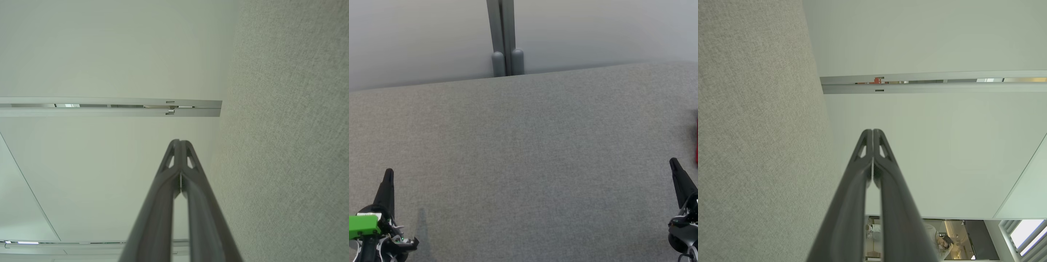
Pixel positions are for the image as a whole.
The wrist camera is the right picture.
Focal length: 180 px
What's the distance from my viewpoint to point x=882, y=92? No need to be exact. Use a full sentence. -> The range from the camera to point x=882, y=92 is 715 millimetres.
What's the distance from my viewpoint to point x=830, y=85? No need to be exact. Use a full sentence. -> The range from the camera to point x=830, y=85 is 702 millimetres.
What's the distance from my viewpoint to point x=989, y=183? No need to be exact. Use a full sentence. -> The range from the camera to point x=989, y=183 is 1021 millimetres.
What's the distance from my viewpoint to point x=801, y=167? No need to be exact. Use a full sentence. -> The range from the camera to point x=801, y=167 is 286 millimetres.
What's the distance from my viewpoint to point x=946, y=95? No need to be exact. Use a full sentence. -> The range from the camera to point x=946, y=95 is 722 millimetres.
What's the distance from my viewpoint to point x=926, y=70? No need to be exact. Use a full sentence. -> The range from the camera to point x=926, y=70 is 656 millimetres.
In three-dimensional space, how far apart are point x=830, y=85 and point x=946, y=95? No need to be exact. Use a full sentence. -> The direct distance between point x=830, y=85 and point x=946, y=95 works out to 476 millimetres.
